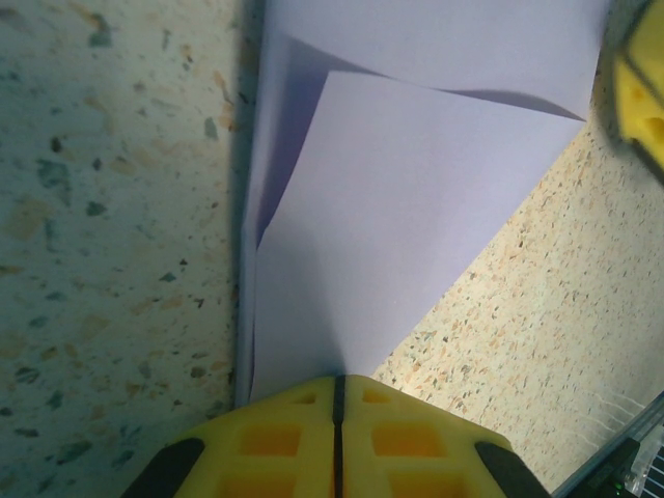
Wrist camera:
Q: Farther one, the point at (566, 80) or the point at (317, 316)?
A: the point at (566, 80)
Q: Distance of the point at (85, 452) relative to the point at (566, 80) in centimetres?
A: 14.4cm
Q: Work out how far the point at (380, 149) is from the camera's viewpoint. Give it in centimetres.
A: 8.0cm
Q: The point at (390, 132) is how far from the camera in centimetres?
A: 8.0cm
Q: Please tell me the depth of the point at (557, 145) as seen from the camera. Give it in centimetres.
A: 12.3cm
